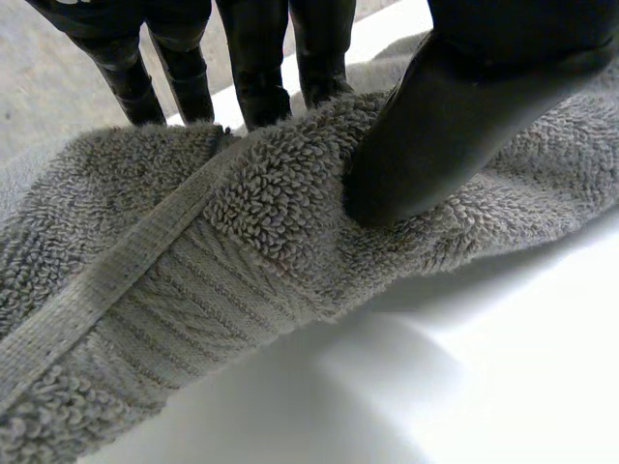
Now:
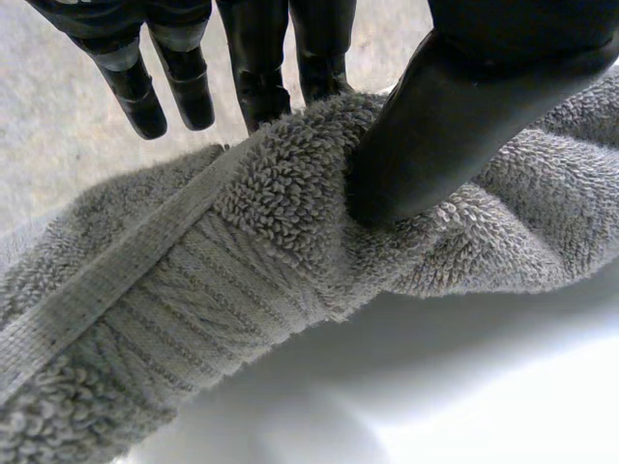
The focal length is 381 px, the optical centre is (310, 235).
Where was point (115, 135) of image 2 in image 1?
[49, 88]
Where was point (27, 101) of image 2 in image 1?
out of view
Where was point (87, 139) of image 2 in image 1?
[15, 94]
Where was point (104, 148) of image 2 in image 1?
[39, 104]
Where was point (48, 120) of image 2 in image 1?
out of view
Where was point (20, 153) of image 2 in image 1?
out of view
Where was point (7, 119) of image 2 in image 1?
out of view
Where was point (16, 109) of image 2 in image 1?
out of view
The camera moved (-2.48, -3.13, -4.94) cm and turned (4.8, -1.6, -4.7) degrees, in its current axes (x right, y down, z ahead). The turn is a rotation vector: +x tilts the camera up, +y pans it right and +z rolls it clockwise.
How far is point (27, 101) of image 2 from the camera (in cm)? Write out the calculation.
In image 1: out of view, so can't triangulate
Estimated depth ≈ 55.1 cm
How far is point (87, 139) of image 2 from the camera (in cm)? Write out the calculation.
In image 1: (15, 94)
Lens distortion: small
Corrected for the turn = (15, 94) rotated by (-4.8, 1.6, 4.7) degrees = (50, 110)
Shift in x = 50 - 87 = -37 px
Pixels from centre = 50 - 310 = -260 px
Depth = (focal length * move right - pixels from centre * move ahead) / shift = (381 * (-2.48) - (-260) * (-4.94)) / (-37) = (-944.88 - 1284.4) / (-37) = -2229.28 / (-37) = 60.3 cm
